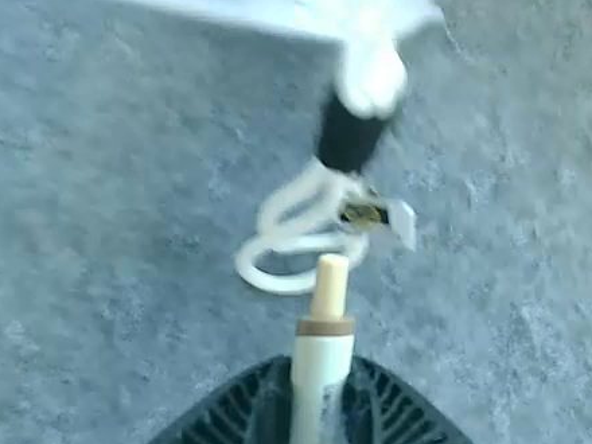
What's the straight distance from the point at (82, 236) over to the point at (577, 310) (centimetres)? Digits only.
20.2

How far back from the lens is the point at (145, 132) (centimetres)? Digits only.
26.8

Next, the distance between the point at (145, 132) and the point at (125, 88). Give it in centimetres. Digits only.
2.4

How far off is the point at (125, 88) from whoever took this picture (centimetres)? Digits only.
27.6

How far back from the lens is the point at (248, 328) (centimetres)? Digits only.
23.4

What's the distance from my viewpoint to the point at (577, 310) (centimetres)? Digits only.
23.9

